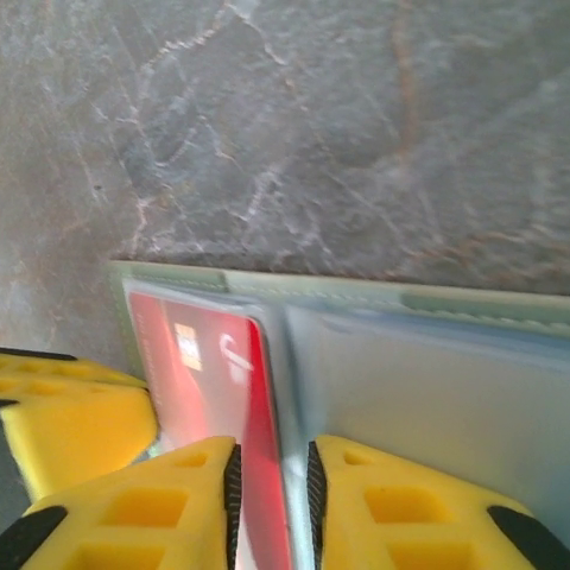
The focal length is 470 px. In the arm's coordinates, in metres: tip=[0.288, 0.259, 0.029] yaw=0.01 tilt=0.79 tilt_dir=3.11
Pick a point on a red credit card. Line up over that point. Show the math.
Red credit card: at (207, 371)
Spot straight below the gripper: (293, 442)
Error right in the image ≈ -0.027 m
Error up in the image ≈ 0.005 m
Image right, in the arm's axes = (cos(yaw), sin(yaw)) = (cos(0.01), sin(0.01)) = (1.000, 0.010)
Image up, in the arm's axes = (-sin(yaw), cos(yaw)) = (-0.010, 1.000)
Move = error right × image right + error up × image up = -0.027 × (1.000, 0.010) + 0.005 × (-0.010, 1.000) = (-0.027, 0.005) m
New position = tip + move = (0.288, 0.259) + (-0.027, 0.005) = (0.261, 0.264) m
Length of the move = √((-0.027)² + 0.005²) = 0.027 m
Already lined up (within 0.02 m)? 0.027 ≥ 0.02, so no
